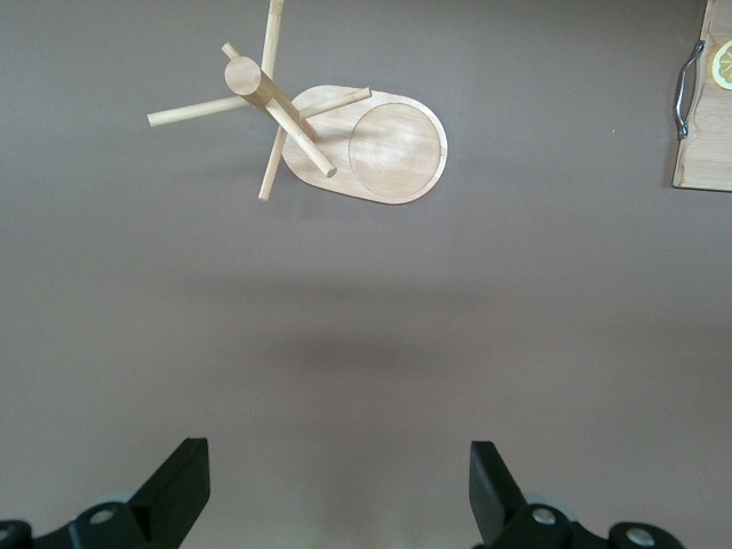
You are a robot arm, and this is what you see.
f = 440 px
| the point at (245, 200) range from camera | 23.0 inches. |
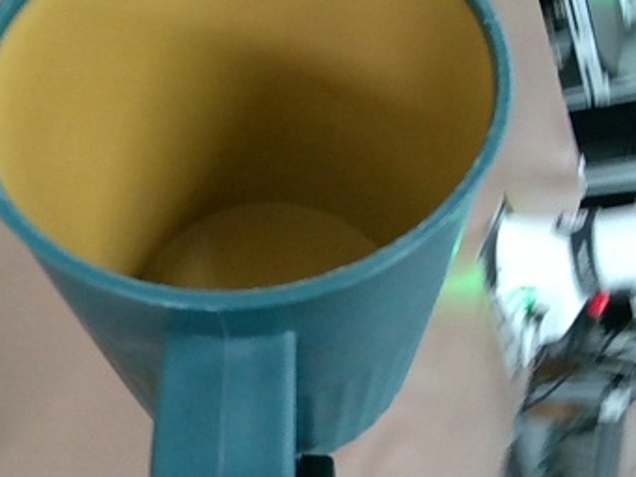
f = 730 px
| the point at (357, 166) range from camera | 6.6 inches. |
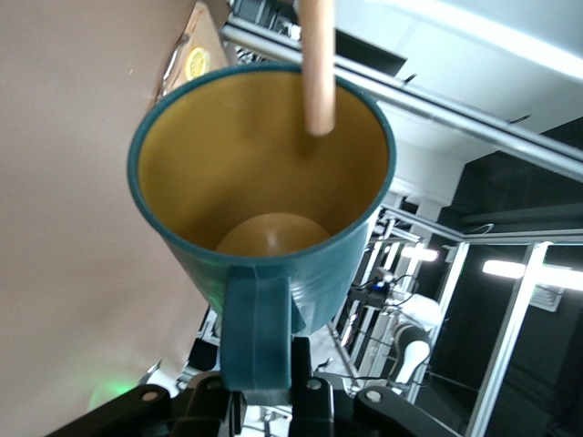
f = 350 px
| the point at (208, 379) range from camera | 4.7 inches. |
